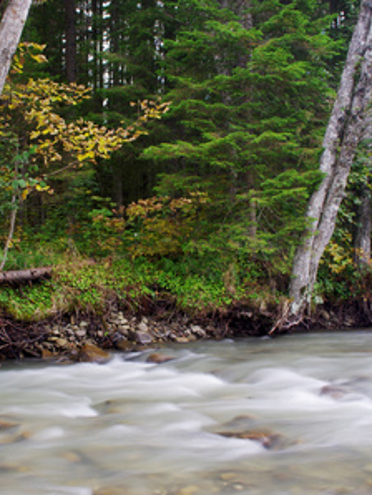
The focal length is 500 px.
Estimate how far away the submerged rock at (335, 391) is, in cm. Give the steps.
Edges: (320, 388), (346, 394)
Physical size ≈ 34.9 cm
Size in the image = sqrt((346 - 320)^2 + (394 - 388)^2) = 27 px
Depth = focal length * physical size / size in the image = 500 * 34.9 / 27 = 646.3 cm
